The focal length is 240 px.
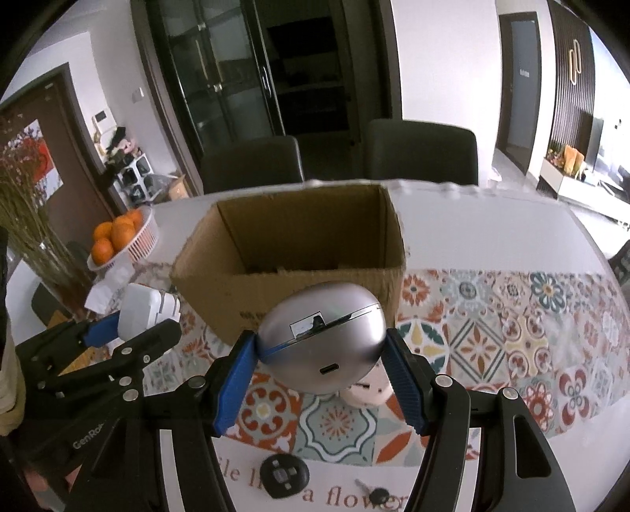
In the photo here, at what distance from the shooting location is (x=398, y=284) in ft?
0.63

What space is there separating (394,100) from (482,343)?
1.26 meters

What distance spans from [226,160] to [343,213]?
561 millimetres

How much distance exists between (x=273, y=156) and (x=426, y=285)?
0.54 meters

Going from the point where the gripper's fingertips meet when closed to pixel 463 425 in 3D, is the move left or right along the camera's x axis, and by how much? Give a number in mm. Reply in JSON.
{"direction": "right", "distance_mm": 41}

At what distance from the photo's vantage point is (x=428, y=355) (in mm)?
276

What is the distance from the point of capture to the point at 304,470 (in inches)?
7.53

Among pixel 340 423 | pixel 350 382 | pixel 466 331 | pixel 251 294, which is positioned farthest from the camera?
pixel 466 331

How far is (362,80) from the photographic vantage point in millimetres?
1126

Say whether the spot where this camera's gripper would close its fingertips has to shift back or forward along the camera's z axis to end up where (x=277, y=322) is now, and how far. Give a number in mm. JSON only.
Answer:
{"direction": "back", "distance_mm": 24}

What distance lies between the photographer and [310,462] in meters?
0.21

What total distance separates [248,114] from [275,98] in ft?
0.75

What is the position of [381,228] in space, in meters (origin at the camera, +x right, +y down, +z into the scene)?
(0.085, -0.058, 0.319)

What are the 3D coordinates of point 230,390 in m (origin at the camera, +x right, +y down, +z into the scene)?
(-0.032, 0.044, 0.077)

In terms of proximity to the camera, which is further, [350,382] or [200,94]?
[200,94]

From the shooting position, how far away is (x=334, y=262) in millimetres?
380

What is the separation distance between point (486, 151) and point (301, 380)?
162.7 cm

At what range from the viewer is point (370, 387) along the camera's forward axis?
234 mm

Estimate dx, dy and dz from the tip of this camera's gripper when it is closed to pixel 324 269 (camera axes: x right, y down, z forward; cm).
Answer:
(0.9, -3.9, 26.4)

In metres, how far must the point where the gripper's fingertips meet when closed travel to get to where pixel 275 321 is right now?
0.03

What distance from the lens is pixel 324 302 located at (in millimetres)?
104

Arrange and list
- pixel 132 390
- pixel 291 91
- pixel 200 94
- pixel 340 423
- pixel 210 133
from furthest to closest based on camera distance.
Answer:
pixel 291 91 > pixel 210 133 > pixel 200 94 > pixel 340 423 > pixel 132 390

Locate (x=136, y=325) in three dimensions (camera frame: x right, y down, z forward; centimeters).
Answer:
(-12.0, 3.6, 12.4)

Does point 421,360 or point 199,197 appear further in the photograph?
point 199,197

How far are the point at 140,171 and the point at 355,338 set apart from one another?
83.01 inches

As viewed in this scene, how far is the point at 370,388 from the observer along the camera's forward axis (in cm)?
23.4
